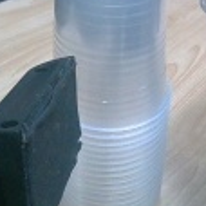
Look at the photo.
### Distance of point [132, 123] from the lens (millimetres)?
203 mm

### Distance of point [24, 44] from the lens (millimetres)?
445 mm

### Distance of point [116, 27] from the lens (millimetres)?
176 mm

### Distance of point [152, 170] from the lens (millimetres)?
233 mm

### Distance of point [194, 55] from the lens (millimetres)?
427 mm

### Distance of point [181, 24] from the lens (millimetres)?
483 mm

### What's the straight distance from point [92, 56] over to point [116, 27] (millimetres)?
18 mm

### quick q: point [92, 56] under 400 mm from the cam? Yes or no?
yes

